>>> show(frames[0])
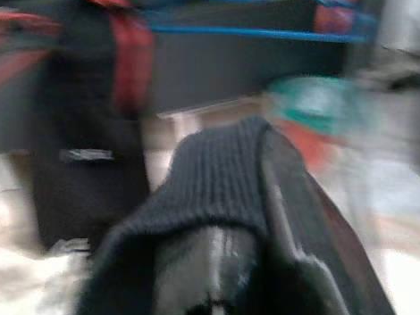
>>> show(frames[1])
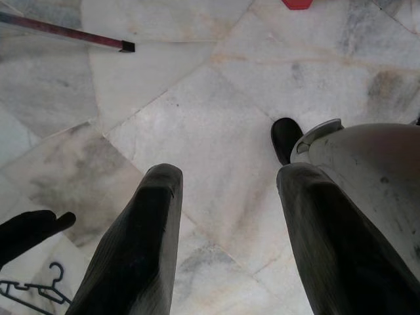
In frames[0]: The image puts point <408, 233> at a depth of 103.5 centimetres.
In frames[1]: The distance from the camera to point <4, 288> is 80.6 centimetres.
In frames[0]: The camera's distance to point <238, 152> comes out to 7.3 centimetres.
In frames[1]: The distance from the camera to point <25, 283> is 78.6 centimetres.
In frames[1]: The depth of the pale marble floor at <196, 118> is 62.9 centimetres.
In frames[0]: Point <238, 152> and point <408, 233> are 112.0 centimetres apart.
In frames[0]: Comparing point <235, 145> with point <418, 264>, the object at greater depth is point <418, 264>.
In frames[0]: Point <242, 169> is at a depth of 6.9 centimetres.
